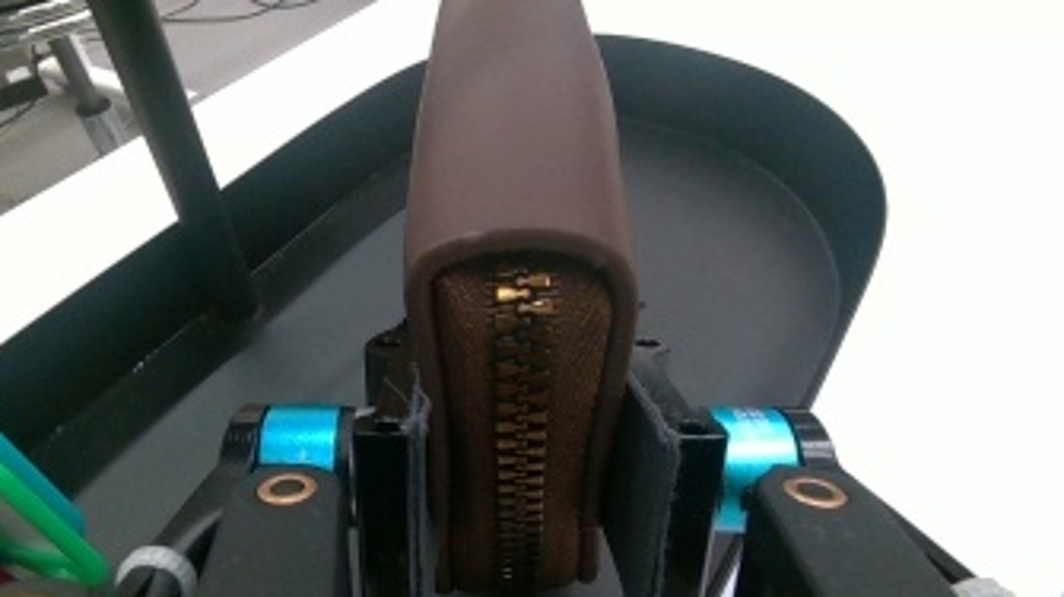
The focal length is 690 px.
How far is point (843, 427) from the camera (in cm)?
15.9
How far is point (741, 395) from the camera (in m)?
0.166
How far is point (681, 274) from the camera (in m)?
0.195
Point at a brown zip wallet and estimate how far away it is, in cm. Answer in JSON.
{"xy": [519, 258], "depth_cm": 7.1}
